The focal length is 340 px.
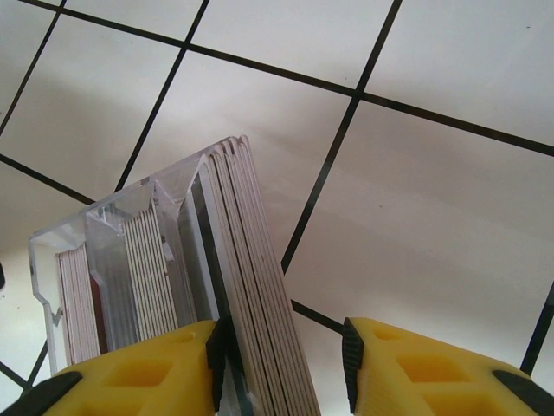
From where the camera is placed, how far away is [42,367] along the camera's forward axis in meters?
0.18

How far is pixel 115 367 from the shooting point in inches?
2.64

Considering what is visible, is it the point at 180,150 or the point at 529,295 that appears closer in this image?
the point at 529,295

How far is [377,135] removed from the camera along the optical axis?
6.04 inches

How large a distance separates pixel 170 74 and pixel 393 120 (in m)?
0.12

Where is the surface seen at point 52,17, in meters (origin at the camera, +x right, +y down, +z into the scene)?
(-0.143, -0.124, 0.216)

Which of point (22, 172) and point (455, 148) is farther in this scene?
point (22, 172)

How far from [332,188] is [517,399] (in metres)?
0.11

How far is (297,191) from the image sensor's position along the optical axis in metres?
0.16

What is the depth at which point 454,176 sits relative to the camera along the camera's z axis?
14.3 cm

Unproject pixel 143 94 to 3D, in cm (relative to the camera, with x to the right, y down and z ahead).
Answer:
(-7.4, -6.5, 18.9)

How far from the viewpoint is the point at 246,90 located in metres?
0.17

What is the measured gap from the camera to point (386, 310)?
14.1 centimetres

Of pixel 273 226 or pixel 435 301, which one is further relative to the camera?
pixel 273 226

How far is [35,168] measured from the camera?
0.20 metres

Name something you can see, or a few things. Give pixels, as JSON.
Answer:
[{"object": "clear stand", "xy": [112, 251]}]

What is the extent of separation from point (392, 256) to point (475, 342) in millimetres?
45

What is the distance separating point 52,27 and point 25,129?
68 millimetres
